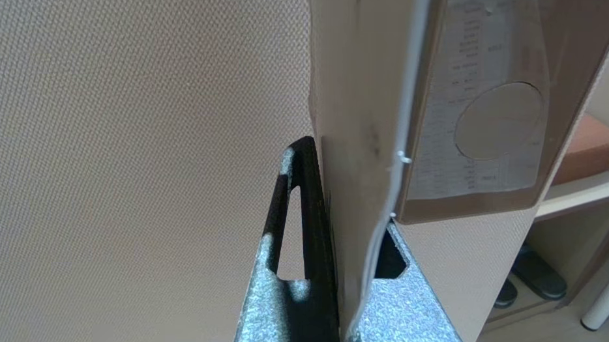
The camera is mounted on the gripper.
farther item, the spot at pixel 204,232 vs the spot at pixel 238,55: the spot at pixel 204,232
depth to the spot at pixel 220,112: 15 cm
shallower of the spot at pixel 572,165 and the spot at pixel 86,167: the spot at pixel 86,167
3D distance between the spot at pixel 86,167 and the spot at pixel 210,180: 4 cm
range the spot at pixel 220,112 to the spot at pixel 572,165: 87 cm
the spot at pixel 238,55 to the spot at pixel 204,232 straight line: 8 cm
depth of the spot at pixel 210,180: 16 cm
